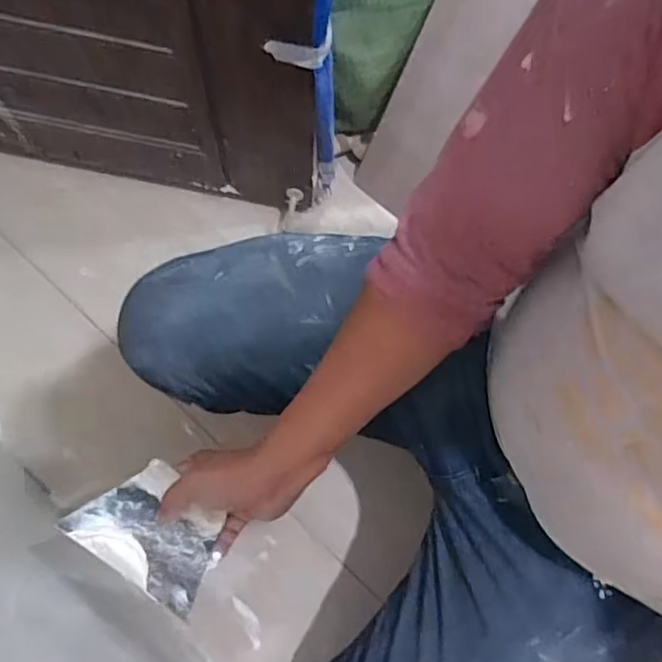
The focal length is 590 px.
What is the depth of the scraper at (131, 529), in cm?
53.3
